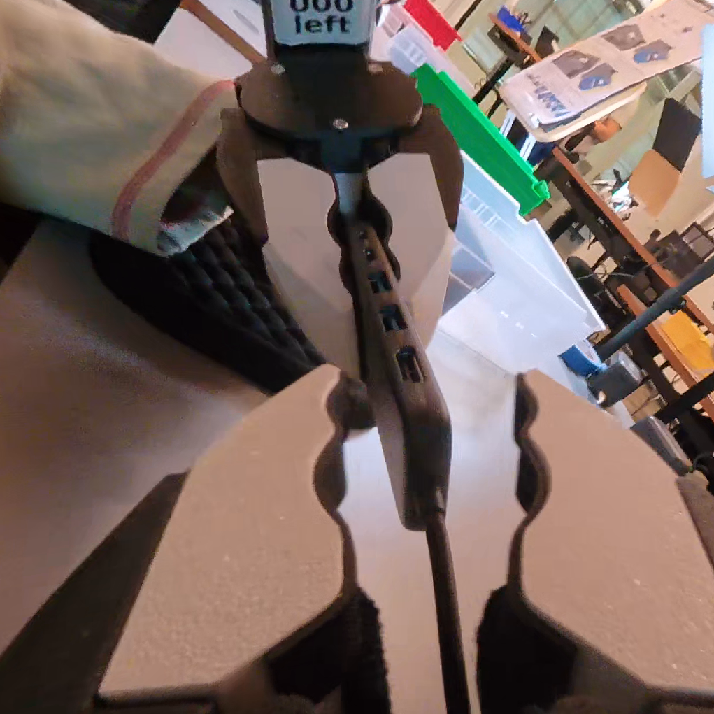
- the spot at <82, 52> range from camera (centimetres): 26.7
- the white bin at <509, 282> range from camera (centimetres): 48.6
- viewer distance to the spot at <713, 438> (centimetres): 177.8
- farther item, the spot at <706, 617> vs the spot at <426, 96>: spot at <426, 96>
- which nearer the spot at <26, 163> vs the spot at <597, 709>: spot at <597, 709>
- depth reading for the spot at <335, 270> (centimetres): 19.4
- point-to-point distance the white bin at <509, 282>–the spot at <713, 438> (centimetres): 173.5
